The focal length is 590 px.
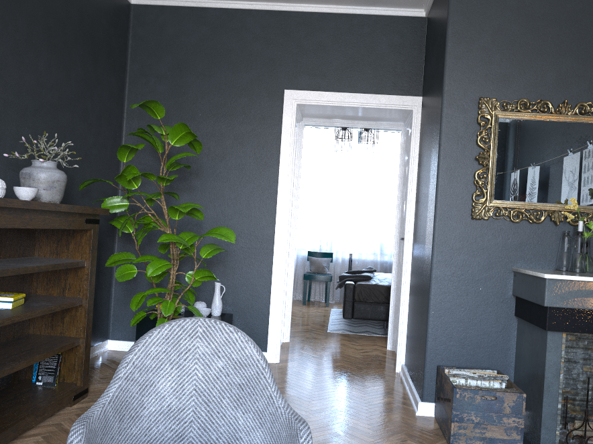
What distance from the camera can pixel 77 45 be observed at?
165 inches

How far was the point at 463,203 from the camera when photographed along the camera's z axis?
147 inches

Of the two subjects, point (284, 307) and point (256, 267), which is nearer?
point (256, 267)

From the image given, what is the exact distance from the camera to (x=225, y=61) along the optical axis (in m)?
5.05

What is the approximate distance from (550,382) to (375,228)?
6.30m

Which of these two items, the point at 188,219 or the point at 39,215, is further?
the point at 188,219

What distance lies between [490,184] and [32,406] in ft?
9.62

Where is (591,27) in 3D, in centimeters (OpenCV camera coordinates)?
(185, -122, 370)

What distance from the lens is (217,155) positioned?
503 centimetres

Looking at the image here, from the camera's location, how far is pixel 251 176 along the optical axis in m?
5.01

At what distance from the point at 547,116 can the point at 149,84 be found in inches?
125

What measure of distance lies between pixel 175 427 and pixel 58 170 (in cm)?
197

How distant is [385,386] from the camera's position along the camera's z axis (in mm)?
4391

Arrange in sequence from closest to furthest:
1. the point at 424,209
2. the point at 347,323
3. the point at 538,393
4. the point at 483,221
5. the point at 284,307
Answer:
the point at 538,393 → the point at 483,221 → the point at 424,209 → the point at 284,307 → the point at 347,323

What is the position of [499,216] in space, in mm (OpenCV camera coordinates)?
(1280, -34, 3727)

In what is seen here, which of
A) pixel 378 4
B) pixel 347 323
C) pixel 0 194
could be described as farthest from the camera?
pixel 347 323

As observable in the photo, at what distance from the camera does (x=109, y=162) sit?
487 cm

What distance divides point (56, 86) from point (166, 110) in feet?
4.09

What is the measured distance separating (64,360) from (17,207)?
4.41 feet

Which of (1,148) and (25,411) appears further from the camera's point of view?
(1,148)

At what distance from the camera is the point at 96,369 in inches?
172

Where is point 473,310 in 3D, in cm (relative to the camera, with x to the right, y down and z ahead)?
(112, 56, 373)

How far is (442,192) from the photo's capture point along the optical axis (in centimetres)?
376
